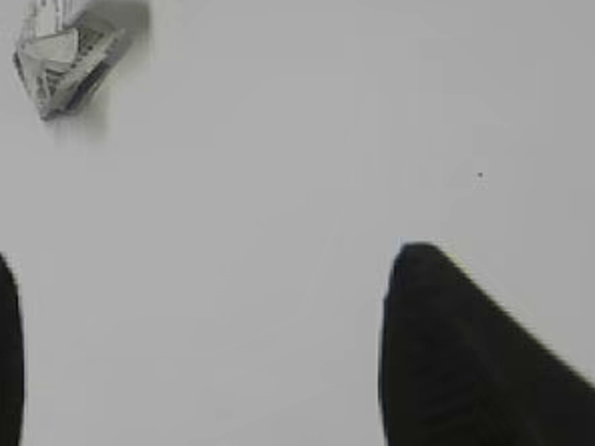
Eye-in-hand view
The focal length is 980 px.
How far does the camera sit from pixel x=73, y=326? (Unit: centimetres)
Its depth is about 35.9 centimetres.
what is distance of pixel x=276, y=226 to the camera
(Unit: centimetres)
I'd estimate 39.4 centimetres.
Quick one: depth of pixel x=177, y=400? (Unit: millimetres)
About 351 millimetres.
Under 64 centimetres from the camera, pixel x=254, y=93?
yes
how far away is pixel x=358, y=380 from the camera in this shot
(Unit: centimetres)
36.7 centimetres.
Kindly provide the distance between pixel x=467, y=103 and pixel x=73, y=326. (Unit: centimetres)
They're about 20.0 centimetres apart.
